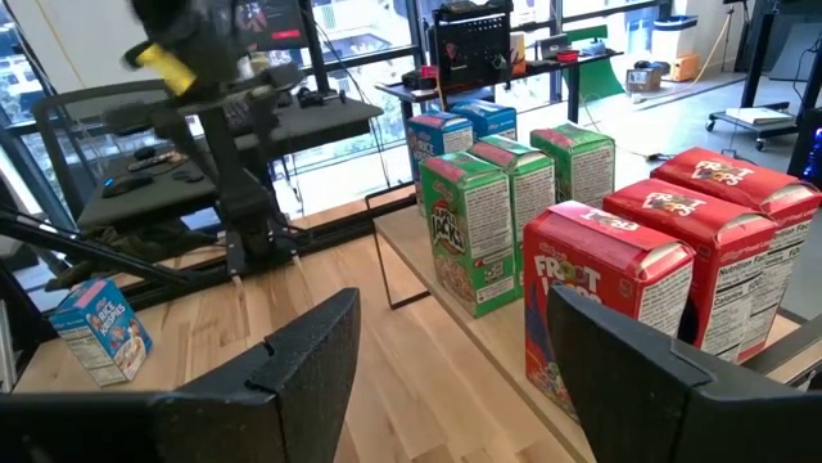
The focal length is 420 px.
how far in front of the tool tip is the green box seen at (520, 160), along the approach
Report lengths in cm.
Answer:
21.8 cm
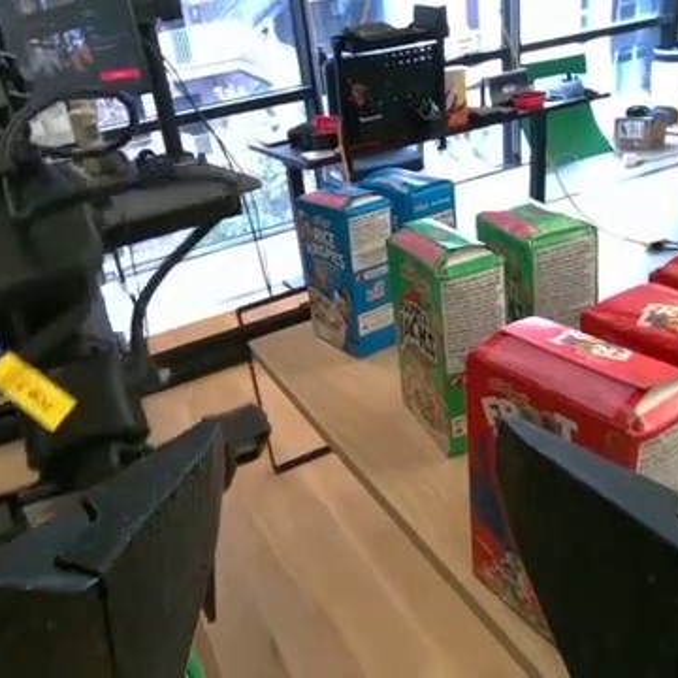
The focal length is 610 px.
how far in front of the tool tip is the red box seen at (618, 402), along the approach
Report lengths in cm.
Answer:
7.6 cm
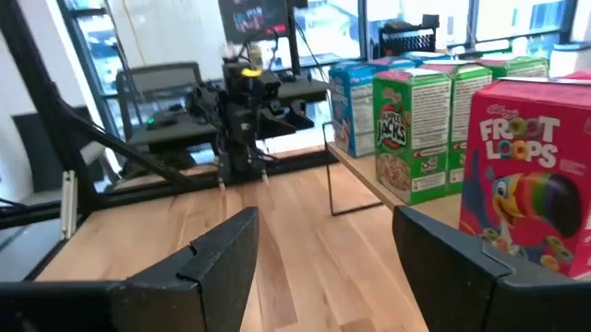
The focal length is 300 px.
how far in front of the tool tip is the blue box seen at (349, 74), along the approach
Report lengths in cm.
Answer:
30.9 cm
